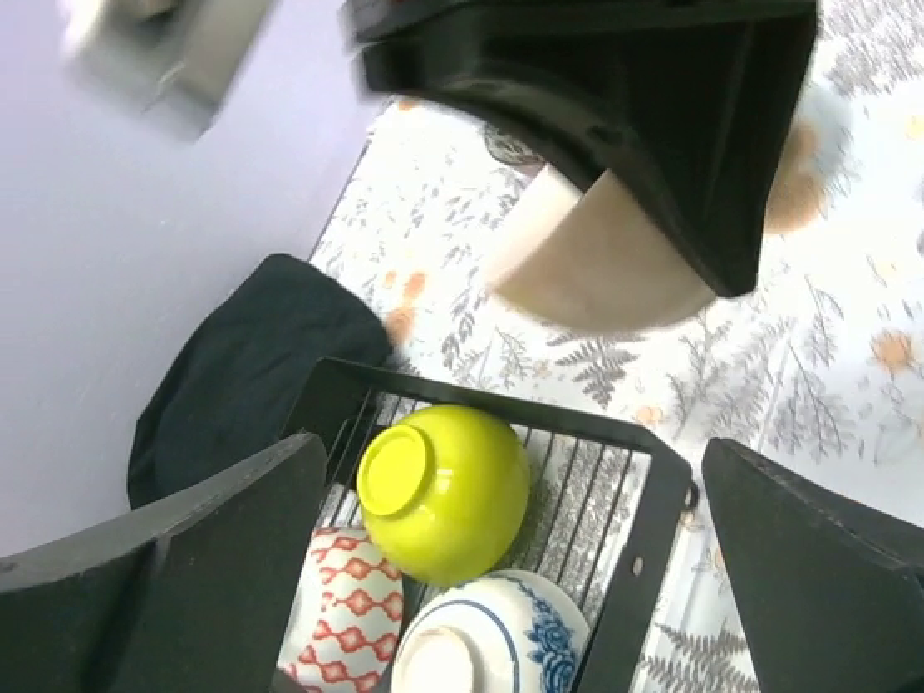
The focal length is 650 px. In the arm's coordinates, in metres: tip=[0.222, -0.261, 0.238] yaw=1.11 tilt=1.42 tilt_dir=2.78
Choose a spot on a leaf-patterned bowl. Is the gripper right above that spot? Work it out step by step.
Leaf-patterned bowl: pixel (489, 653)
Going straight down, the gripper lands at: (762, 602)
Gap right in the image ~ -0.109 m
Gap up in the image ~ -0.024 m
Image right, in the arm's axes = (cos(yaw), sin(yaw)) = (cos(1.11), sin(1.11)) = (0.445, 0.896)
Image up, in the arm's axes = (-sin(yaw), cos(yaw)) = (-0.896, 0.445)
Move = gap right * image right + gap up * image up = -0.109 * (0.445, 0.896) + (-0.024) * (-0.896, 0.445) = (-0.027, -0.108) m
Target = tip + move = (0.222, -0.261) + (-0.027, -0.108) = (0.195, -0.369) m
Distance to move = sqrt((-0.027)**2 + (-0.108)**2) = 0.111 m
Lined up (within 0.02 m)? 0.111 >= 0.02, so no
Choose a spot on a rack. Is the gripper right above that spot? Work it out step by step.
Rack: pixel (615, 491)
Going straight down, the gripper lands at: (762, 602)
Gap right in the image ~ -0.072 m
Gap up in the image ~ 0.068 m
Image right, in the arm's axes = (cos(yaw), sin(yaw)) = (cos(1.11), sin(1.11)) = (0.445, 0.896)
Image up, in the arm's axes = (-sin(yaw), cos(yaw)) = (-0.896, 0.445)
Move = gap right * image right + gap up * image up = -0.072 * (0.445, 0.896) + 0.068 * (-0.896, 0.445) = (-0.093, -0.034) m
Target = tip + move = (0.222, -0.261) + (-0.093, -0.034) = (0.129, -0.295) m
Distance to move = sqrt((-0.093)**2 + (-0.034)**2) = 0.099 m
Lined up (within 0.02 m)? 0.099 >= 0.02, so no
